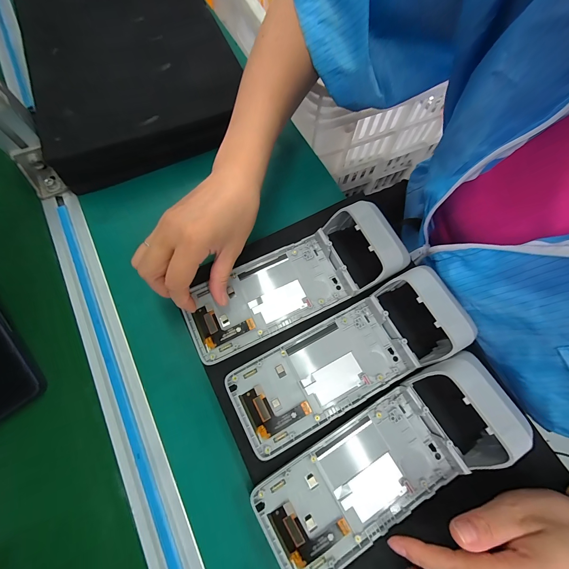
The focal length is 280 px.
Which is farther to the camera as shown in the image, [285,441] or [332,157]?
[332,157]

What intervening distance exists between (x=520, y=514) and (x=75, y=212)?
513 millimetres

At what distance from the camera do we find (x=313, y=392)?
0.26 metres

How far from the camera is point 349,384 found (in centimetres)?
26.2

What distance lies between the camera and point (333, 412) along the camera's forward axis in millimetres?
253

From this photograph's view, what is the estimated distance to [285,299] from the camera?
0.950ft

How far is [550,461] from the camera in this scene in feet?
0.83

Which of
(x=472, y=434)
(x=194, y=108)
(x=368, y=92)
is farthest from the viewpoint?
(x=194, y=108)

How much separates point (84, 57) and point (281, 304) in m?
0.40

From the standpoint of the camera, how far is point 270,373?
0.27 metres

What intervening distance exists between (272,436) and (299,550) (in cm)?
8.3

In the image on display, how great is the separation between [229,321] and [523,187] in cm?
27.0

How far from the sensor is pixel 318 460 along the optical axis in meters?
0.24

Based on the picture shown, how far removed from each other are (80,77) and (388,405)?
20.06 inches

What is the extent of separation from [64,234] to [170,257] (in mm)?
196

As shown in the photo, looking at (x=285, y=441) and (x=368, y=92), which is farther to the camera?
(x=368, y=92)

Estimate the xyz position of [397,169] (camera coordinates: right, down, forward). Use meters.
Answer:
(0.231, -0.236, 0.563)

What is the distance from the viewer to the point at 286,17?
0.853 feet

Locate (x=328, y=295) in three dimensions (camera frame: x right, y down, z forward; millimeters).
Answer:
(47, 11, 289)

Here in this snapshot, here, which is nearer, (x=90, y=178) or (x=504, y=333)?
(x=504, y=333)

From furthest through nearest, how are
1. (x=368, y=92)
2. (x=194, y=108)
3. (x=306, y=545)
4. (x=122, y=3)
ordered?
(x=122, y=3)
(x=194, y=108)
(x=368, y=92)
(x=306, y=545)

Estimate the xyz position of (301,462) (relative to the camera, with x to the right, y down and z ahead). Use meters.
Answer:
(0.015, 0.156, 0.241)

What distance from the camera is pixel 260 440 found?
247 mm
